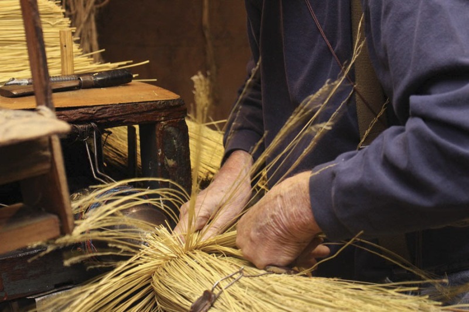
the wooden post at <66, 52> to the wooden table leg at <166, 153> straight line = 1.1 ft
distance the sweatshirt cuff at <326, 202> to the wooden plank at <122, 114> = 1.5 ft
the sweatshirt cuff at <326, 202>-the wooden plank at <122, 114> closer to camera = the sweatshirt cuff
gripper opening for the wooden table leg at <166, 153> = 0.3 ft
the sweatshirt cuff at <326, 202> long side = 0.3 ft
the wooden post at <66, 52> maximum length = 0.3 ft
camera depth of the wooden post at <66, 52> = 5.0 ft
